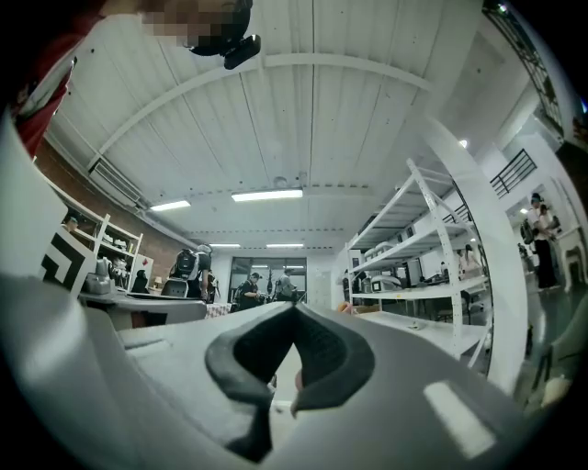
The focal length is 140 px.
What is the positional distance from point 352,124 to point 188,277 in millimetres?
2711

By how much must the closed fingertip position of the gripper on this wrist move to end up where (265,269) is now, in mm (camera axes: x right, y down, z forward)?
(-1188, 1309, 5189)

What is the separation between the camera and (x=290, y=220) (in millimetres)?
3557

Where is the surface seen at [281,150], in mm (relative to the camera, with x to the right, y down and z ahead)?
(-195, -1209, 1773)

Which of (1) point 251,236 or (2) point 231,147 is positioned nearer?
(2) point 231,147

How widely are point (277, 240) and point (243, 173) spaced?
9.730 feet

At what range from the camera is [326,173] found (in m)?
2.143

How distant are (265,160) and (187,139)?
3.984 ft

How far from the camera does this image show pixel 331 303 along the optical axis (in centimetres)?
468.4

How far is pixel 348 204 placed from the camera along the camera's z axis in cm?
282.6

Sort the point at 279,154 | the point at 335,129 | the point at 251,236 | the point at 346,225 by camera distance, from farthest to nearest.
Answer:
the point at 251,236 > the point at 346,225 > the point at 279,154 > the point at 335,129

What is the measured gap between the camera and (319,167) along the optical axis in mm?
2043

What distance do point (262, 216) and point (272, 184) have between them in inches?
44.85

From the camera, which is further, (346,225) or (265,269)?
(265,269)

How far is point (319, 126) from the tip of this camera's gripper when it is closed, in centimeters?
194.8

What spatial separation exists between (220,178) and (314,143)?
173.5cm

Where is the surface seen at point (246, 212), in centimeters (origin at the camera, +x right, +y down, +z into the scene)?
(-117.6, -54.7, 321.0)

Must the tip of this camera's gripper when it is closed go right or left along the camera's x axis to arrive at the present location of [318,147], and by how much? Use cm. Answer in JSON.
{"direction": "right", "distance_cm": 32.7}

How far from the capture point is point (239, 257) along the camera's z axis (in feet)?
17.988

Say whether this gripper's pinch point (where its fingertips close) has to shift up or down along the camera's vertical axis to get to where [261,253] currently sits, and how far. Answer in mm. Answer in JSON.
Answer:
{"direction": "down", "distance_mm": 701}

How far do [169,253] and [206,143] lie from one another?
3.996m

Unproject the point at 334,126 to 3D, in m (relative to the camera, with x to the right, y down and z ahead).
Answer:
(0.489, -1.349, 1.412)

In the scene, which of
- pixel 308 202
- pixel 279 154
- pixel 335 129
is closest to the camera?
pixel 335 129

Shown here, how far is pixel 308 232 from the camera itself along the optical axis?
4.145 meters

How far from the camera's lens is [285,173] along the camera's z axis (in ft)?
7.145

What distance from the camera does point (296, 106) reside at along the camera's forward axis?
1.222 metres
